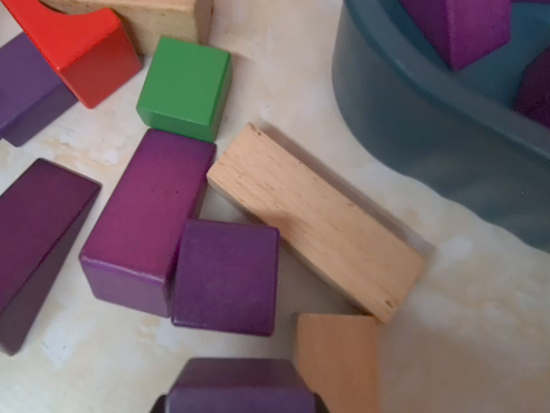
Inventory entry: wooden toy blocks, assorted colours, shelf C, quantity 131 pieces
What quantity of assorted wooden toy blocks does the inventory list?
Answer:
131 pieces
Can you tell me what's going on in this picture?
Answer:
Several blocks in purple, green, red and natural wood colours are scattered on a pale, mottled surface. A dark blue-grey container at the upper right holds more purple blocks. Part of a dark purple object shows at the bottom edge.
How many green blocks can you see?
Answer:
There is one green block.
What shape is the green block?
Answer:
It is shaped like a cube.
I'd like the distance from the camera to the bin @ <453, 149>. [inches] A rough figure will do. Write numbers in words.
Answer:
Four inches
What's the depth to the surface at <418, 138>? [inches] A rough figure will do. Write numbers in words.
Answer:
Four inches
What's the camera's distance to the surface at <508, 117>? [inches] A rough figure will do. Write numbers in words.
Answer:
Three inches
